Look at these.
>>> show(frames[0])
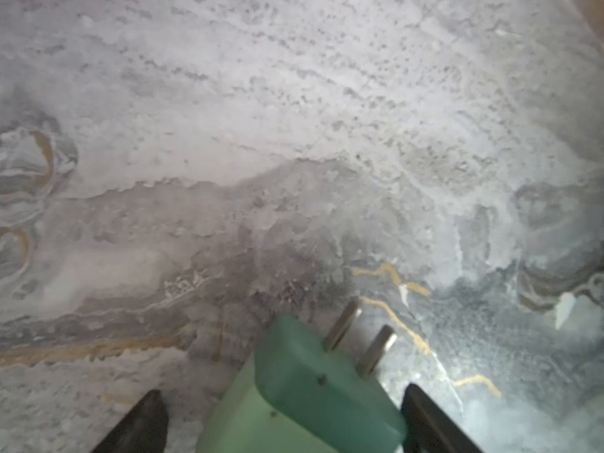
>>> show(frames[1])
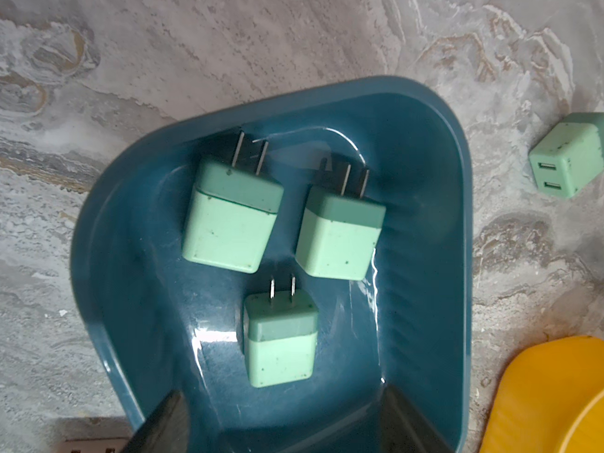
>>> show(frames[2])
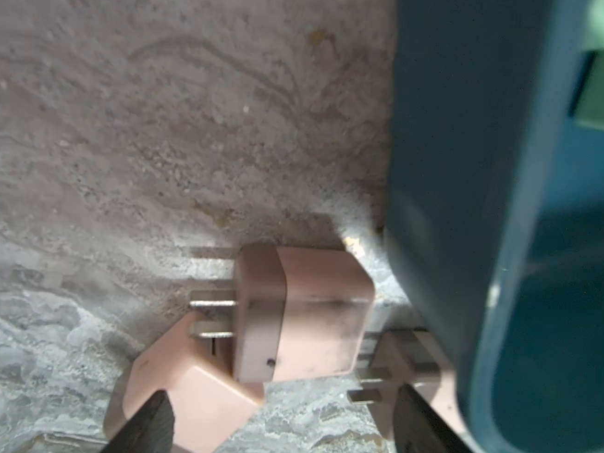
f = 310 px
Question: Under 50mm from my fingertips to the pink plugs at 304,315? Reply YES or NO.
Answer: YES.

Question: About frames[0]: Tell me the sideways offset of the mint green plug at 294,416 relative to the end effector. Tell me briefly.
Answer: Just about 2mm right.

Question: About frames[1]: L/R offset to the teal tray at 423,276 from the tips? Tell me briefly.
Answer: 79mm right to line up with the teal tray at 423,276.

